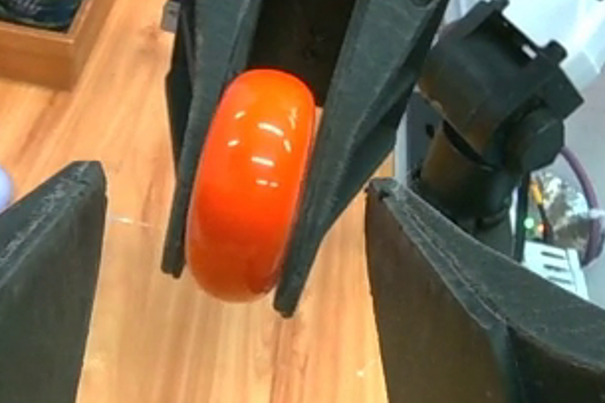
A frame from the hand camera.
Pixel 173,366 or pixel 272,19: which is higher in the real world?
Pixel 272,19 is higher.
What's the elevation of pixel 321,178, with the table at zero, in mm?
It's 279 mm up.
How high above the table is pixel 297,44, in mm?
It's 270 mm up.
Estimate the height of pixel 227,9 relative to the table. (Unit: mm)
Its height is 299 mm.
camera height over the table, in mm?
It's 408 mm up.
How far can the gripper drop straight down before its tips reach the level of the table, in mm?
I'd estimate 294 mm.
